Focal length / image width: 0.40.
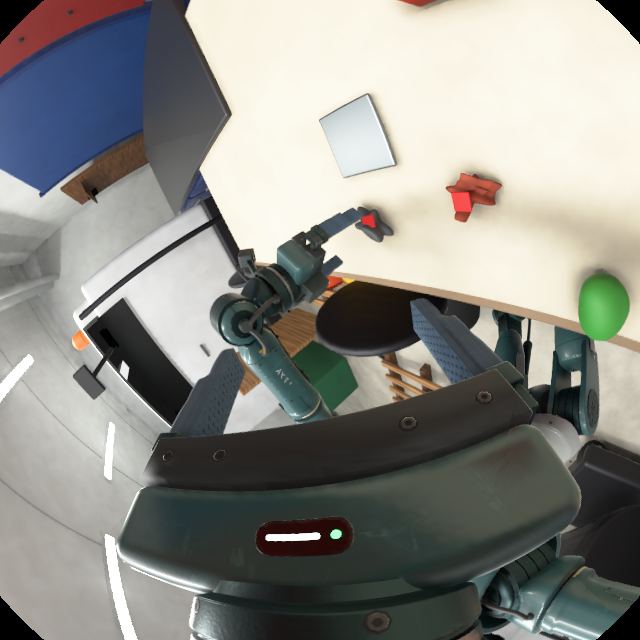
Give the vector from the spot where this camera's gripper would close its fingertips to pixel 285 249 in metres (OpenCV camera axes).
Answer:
(-0.045, -0.100, 0.157)

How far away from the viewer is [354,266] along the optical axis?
1.977ft

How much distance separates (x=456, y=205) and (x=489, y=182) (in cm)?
5.6

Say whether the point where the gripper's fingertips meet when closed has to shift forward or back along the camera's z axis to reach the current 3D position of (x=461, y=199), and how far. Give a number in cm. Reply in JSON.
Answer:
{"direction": "forward", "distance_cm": 10.3}

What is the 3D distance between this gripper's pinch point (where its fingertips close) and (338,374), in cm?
344.8

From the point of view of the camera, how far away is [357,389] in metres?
4.03

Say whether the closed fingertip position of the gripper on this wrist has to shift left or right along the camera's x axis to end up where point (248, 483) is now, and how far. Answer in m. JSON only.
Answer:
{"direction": "left", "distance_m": 0.019}

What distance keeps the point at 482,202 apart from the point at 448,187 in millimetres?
63

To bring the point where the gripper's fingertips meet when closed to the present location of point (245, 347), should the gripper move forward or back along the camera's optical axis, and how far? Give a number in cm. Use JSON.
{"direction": "forward", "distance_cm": 16.7}

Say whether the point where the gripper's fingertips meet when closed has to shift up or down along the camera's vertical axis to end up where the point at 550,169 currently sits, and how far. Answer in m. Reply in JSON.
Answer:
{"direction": "up", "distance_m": 0.184}

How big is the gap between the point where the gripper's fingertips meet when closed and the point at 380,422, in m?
0.10

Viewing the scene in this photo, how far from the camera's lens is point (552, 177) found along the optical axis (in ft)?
0.57

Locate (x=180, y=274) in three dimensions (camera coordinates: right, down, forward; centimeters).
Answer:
(-175.6, -57.3, 284.5)

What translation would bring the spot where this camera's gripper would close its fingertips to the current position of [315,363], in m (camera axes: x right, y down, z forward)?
(-0.067, 0.620, 3.509)

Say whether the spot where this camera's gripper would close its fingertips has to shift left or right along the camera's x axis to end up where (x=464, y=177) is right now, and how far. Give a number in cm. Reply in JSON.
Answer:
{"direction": "right", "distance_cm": 18.0}

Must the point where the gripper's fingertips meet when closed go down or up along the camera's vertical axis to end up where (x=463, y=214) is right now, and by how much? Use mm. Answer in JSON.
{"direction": "up", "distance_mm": 147}

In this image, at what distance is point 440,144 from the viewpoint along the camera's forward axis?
263mm

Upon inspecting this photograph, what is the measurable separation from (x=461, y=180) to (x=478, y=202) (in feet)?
0.12

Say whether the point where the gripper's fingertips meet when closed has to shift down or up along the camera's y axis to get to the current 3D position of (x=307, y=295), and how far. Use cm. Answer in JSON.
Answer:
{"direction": "up", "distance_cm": 4.5}

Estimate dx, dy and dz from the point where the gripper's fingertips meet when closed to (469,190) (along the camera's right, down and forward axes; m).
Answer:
(0.187, -0.176, 0.103)
